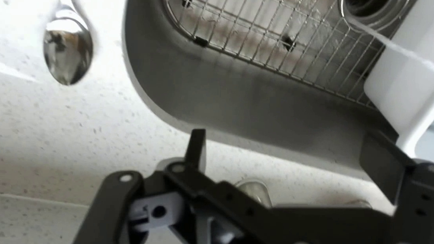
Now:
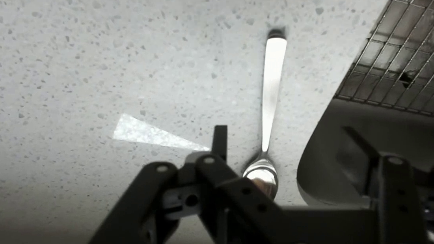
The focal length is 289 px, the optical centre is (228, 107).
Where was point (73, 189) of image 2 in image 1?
out of view
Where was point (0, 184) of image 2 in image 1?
out of view
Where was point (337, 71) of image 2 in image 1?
out of view
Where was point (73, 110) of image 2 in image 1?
out of view
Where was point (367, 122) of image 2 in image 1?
[250, 78]
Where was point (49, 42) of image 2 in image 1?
out of view
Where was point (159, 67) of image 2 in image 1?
out of view
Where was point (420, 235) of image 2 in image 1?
on the gripper
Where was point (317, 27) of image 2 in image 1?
out of view
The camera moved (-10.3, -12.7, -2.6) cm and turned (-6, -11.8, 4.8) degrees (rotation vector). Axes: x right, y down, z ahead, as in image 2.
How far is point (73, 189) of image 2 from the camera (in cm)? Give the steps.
Match in image 1: out of view, so can't triangulate
Depth ~ 26.0 cm
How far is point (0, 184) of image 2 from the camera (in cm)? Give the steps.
Match in image 1: out of view, so can't triangulate
Depth ~ 25.2 cm
